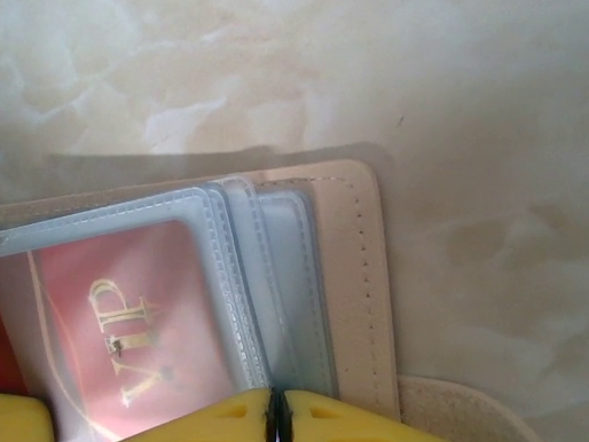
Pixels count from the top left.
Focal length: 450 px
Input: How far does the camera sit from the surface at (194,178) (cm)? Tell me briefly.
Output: Estimated at 9.6 cm.
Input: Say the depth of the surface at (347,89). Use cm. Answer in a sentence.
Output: That's 7.8 cm.
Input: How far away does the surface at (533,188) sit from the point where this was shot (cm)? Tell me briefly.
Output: 7.0 cm.
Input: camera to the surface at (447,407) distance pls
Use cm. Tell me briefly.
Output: Roughly 8.1 cm.
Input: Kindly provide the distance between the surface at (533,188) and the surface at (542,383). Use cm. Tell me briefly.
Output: Somewhere around 3.3 cm.
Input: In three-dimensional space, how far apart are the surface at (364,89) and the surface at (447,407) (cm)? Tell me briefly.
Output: Approximately 5.8 cm.
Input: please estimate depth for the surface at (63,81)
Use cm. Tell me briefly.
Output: 10.6 cm.
